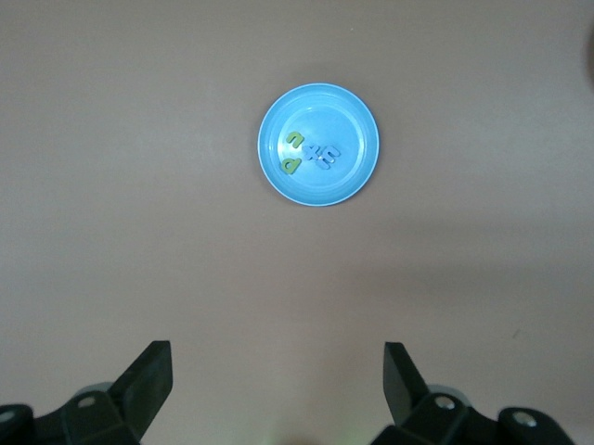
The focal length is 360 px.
Could you work out the distance between point [132, 160] and point [325, 214]? Use metres.
Answer: 0.356 m.
Guess how far point [315, 113] is from the lens. Use metres.
Answer: 0.604 m.
I want to know how far point [132, 160] is from the camera. Use metres.
Answer: 0.637 m.
Estimate the camera's range to point [476, 57]. Use metres.
Answer: 0.581 m.
Is point [325, 214] less than 1.3 m from the camera? Answer yes or no.
Answer: Yes.
How far does point [510, 137] lie from the point of view of this shot? Use metres.
Answer: 0.594 m.
Depth to point [352, 206], please. Use metres.
Answer: 0.625 m.
